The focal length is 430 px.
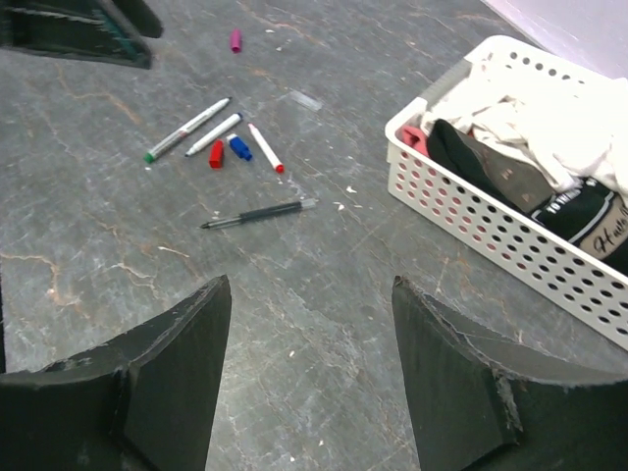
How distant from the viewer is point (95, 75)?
56.8 cm

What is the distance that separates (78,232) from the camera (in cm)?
43.0

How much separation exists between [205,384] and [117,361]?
1.68 inches

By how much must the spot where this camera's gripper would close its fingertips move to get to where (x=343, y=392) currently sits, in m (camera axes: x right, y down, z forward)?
(0.025, 0.109, 0.188)

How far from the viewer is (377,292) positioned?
15.11 inches

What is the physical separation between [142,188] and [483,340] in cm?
43.6

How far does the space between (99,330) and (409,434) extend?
0.275 meters

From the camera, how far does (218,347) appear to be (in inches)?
5.12

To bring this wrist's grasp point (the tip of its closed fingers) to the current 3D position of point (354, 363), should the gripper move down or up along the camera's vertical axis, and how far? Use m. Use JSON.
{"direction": "down", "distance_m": 0.089}

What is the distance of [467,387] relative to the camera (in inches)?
2.94

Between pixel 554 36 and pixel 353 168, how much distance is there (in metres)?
0.372

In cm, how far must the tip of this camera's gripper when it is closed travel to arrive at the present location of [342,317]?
23.1

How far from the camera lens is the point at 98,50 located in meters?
0.267

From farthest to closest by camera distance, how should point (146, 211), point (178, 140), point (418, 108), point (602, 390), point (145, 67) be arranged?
point (178, 140), point (146, 211), point (418, 108), point (145, 67), point (602, 390)

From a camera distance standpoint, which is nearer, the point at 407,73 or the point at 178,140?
the point at 178,140

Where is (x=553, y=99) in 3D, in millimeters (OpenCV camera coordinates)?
(212, -120, 371)

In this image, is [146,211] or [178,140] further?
[178,140]

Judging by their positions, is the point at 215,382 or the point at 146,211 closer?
the point at 215,382

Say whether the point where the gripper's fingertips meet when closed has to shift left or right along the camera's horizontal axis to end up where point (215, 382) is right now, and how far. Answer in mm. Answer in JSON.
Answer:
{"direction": "left", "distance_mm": 28}

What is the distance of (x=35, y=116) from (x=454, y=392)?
61.0 centimetres

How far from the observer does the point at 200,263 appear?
0.406 m

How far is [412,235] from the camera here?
0.416 meters

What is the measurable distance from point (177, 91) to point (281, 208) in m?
0.240

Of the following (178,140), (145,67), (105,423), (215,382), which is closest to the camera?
(105,423)

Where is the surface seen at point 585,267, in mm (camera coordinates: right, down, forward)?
(203, 24, 314)

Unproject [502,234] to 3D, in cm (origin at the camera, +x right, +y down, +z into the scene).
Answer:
(15.9, -0.1, 35.5)

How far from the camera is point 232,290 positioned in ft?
1.275
